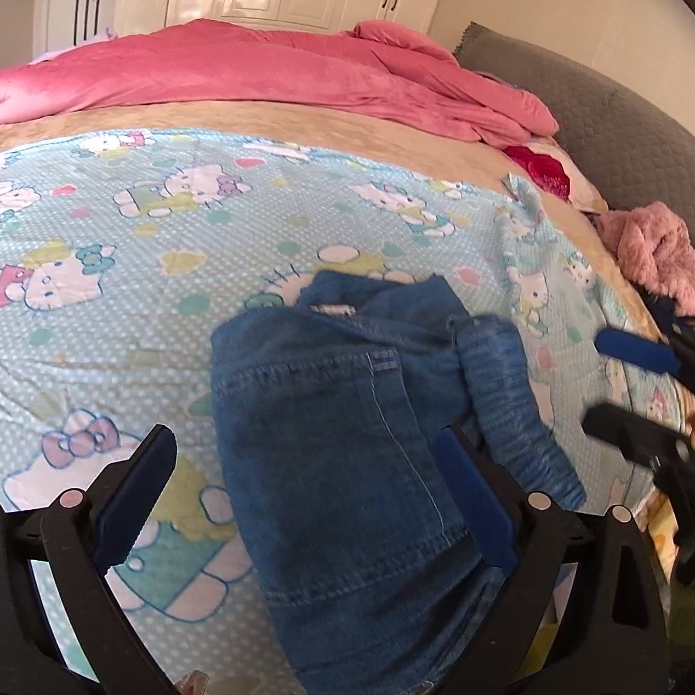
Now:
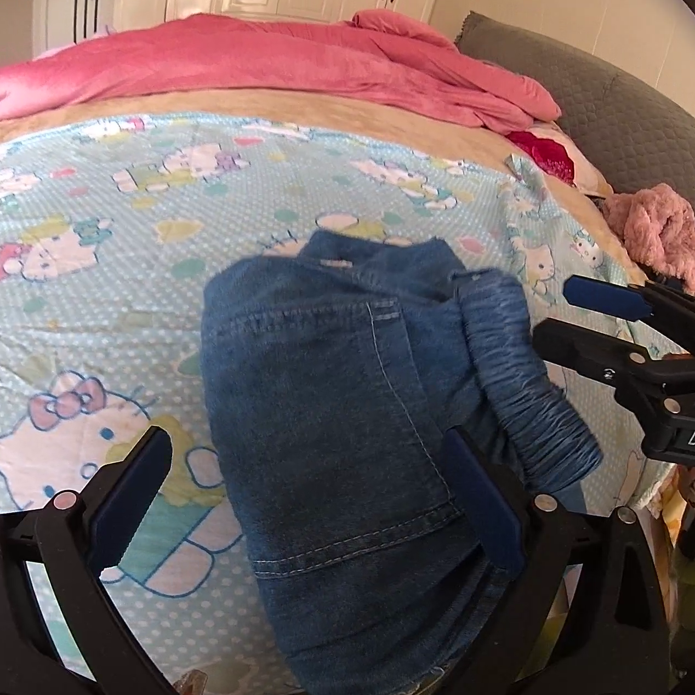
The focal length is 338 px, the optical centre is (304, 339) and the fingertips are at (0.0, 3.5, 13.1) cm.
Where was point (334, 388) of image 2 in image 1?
[336, 435]
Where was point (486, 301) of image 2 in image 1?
[484, 348]
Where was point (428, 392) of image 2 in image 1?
[426, 434]
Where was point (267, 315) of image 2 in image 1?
[274, 368]
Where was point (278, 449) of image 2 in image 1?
[286, 495]
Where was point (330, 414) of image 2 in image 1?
[332, 460]
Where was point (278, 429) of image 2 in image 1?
[285, 477]
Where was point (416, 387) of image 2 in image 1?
[414, 429]
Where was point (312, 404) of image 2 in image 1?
[316, 453]
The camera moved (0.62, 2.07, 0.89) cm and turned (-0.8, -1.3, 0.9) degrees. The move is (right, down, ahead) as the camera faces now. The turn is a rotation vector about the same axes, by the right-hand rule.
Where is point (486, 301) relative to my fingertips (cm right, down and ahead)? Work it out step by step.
Match in image 1: (484, 348)
Lens distortion: too large to triangulate
Depth ~ 13.3 cm
Right of the camera ~ 8.1 cm
Down from the camera ~ -1.7 cm
From the fingertips = (right, down, depth) - fingertips = (8.1, -1.7, 13.3) - (0.0, 3.5, 13.1) = (8.1, -5.2, 0.2) cm
Would closing now pinch that exact spot? no
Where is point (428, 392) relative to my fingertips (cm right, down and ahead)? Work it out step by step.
Match in image 1: (426, 434)
Lens distortion: too large to triangulate
Depth ~ 13.4 cm
Right of the camera ~ 5.2 cm
Down from the camera ~ 2.2 cm
From the fingertips = (right, down, depth) - fingertips = (5.2, 2.2, 13.4) - (0.0, 3.5, 13.1) = (5.2, -1.3, 0.3) cm
Would closing now pinch that exact spot? no
